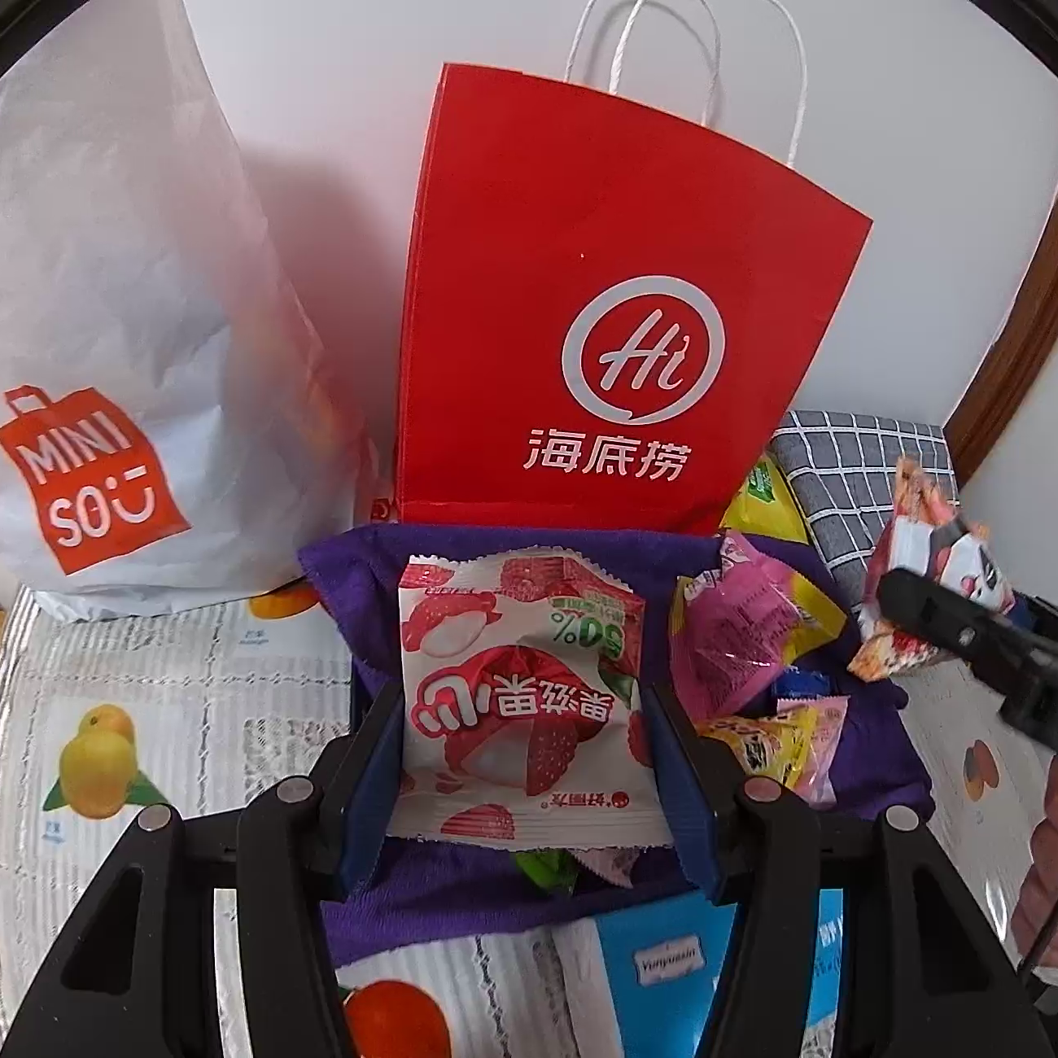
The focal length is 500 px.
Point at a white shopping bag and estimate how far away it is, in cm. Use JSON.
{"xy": [117, 387], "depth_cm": 12.9}
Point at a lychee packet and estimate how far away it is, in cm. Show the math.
Position in the image: (519, 648)
Edges: (406, 700), (638, 697)
Apparent size = √((638 − 406)² + (700 − 697)²) = 232 px
True size ≈ 5.2 cm
Depth = focal length × true size ÷ apparent size = 500 × 5.2 ÷ 232 = 11.2 cm
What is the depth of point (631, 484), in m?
0.291
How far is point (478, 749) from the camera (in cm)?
9.9
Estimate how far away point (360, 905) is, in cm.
14.5
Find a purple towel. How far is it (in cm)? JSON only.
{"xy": [429, 890], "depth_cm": 16.4}
